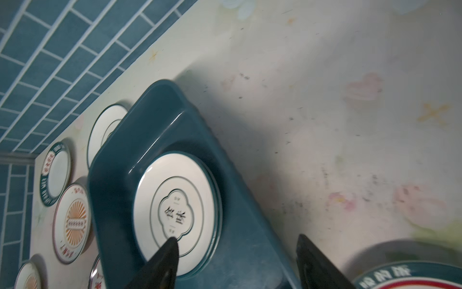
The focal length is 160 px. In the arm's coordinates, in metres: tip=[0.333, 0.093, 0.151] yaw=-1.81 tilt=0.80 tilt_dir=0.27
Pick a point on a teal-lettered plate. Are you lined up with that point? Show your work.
Teal-lettered plate: at (409, 275)
Spot straight below the gripper: (280, 212)
Offset right in the picture: about 0.118 m
Offset up in the picture: about -0.046 m
Picture right, in the arm's axes = (cos(yaw), sin(yaw)) = (cos(-1.81), sin(-1.81)) = (-0.237, -0.972)
Picture up, in the arm's axes = (-sin(yaw), cos(yaw)) = (0.972, -0.237)
Move = offset right * picture right + offset up * picture up = 0.118 * (-0.237, -0.972) + (-0.046) * (0.972, -0.237) = (-0.073, -0.104) m
Goal = tip + move = (0.333, 0.093) + (-0.073, -0.104) = (0.260, -0.011) m
Length of the move = sqrt((-0.073)^2 + (-0.104)^2) = 0.127 m
Lined up (within 0.02 m)? 0.127 >= 0.02, so no
